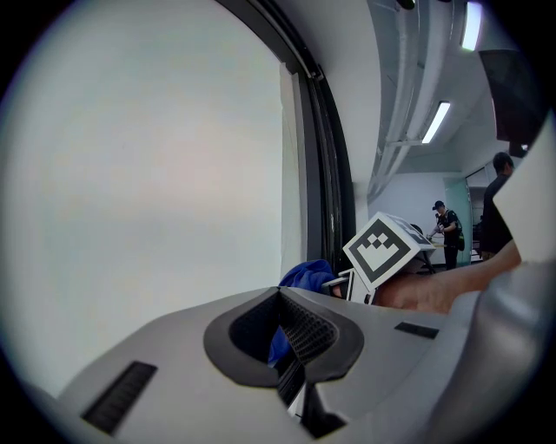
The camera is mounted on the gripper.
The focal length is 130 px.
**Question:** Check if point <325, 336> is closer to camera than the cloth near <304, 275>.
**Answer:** Yep.

